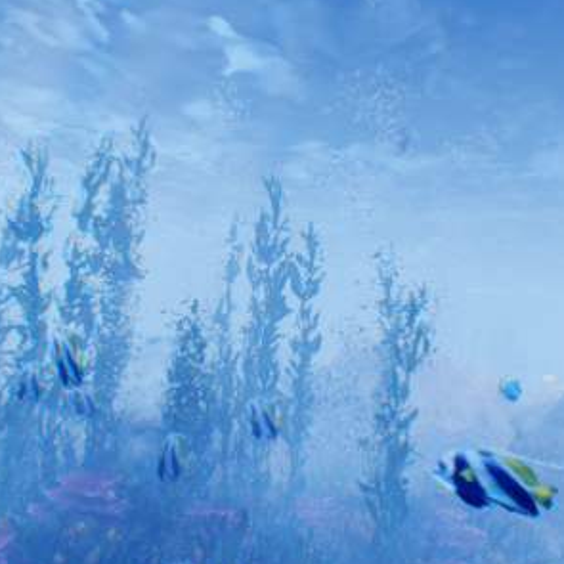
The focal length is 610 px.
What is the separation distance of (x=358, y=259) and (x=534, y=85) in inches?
1440

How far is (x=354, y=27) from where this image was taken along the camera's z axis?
50.9 feet

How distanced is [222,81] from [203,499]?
44.4 ft

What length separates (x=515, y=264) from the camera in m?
47.5

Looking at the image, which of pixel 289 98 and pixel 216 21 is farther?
pixel 289 98

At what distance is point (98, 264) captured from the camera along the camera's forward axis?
47.2ft

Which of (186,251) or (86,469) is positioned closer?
(86,469)

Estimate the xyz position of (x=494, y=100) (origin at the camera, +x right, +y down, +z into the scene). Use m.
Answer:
(6.52, -5.58, 18.78)

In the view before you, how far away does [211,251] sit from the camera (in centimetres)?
6002

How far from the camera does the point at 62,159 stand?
31.8 m

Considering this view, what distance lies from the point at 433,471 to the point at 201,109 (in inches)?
807

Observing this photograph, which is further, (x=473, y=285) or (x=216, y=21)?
(x=473, y=285)

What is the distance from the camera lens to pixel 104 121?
25.0m

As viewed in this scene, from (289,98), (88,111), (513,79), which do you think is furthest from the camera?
(88,111)

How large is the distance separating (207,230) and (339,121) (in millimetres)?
27410

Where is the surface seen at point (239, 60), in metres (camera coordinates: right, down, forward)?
(-1.24, -6.55, 18.07)

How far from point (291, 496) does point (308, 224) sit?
27689 millimetres

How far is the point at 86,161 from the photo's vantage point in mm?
31619

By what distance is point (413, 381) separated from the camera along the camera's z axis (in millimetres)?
26282

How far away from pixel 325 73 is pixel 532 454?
40.6ft

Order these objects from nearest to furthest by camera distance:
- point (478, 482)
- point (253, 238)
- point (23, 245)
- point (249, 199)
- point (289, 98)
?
point (478, 482) < point (289, 98) < point (249, 199) < point (253, 238) < point (23, 245)

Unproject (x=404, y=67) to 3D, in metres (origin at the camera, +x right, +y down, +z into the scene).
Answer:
(3.47, -6.07, 17.35)

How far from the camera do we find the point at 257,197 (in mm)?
35259
